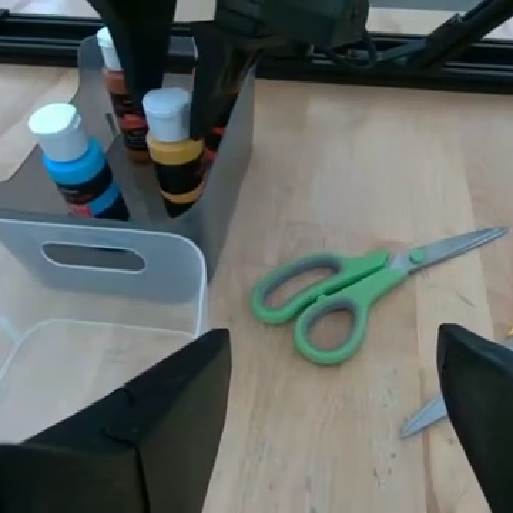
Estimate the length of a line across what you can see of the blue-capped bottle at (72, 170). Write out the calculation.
Actual span ~ 3.3 cm
Edges: (54, 181), (103, 152)
Span in the image = sqrt((103 - 54)**2 + (181 - 152)**2) = 57 px
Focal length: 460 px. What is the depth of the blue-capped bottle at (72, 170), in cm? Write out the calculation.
Depth = focal length * actual span / span in the image = 460 * 3.3 / 57 = 26.6 cm
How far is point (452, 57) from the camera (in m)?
0.437
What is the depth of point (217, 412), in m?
0.092
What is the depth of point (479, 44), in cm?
46.3
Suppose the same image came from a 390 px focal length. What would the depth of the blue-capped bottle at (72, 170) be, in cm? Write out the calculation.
Depth = focal length * actual span / span in the image = 390 * 3.3 / 57 = 22.6 cm
